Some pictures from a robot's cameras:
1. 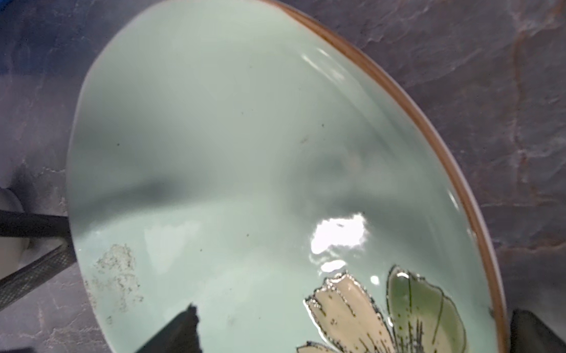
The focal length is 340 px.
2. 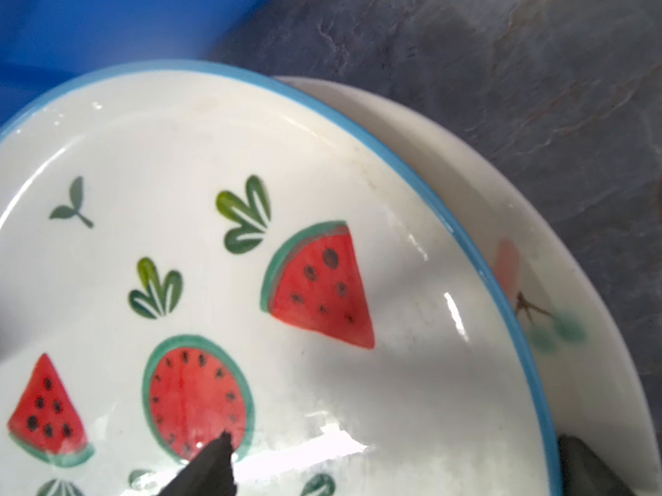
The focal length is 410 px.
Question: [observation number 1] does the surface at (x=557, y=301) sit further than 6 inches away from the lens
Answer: no

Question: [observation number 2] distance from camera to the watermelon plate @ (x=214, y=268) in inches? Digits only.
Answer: 5.1

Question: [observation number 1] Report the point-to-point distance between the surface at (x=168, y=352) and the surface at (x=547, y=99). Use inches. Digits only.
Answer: 4.5

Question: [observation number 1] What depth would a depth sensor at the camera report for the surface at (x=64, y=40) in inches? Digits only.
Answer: 9.2

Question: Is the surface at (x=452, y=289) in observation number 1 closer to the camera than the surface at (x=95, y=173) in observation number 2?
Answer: yes

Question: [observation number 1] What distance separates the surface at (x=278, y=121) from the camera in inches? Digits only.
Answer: 4.9

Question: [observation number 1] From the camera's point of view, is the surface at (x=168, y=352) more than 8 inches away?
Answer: no

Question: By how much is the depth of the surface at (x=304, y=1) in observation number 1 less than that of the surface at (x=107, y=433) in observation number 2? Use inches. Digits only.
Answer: 1.2

